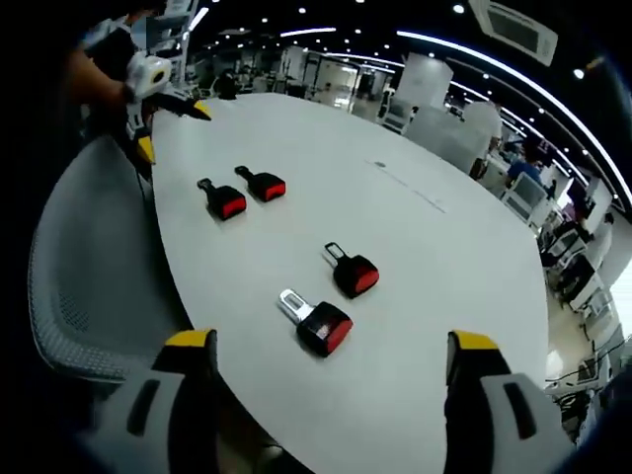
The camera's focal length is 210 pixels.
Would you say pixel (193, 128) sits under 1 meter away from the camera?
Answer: yes
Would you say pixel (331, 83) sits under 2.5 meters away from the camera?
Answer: no
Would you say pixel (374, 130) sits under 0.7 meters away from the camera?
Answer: no
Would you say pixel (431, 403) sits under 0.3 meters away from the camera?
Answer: yes
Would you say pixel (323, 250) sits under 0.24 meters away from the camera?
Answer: no
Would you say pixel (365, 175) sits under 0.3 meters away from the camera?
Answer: no
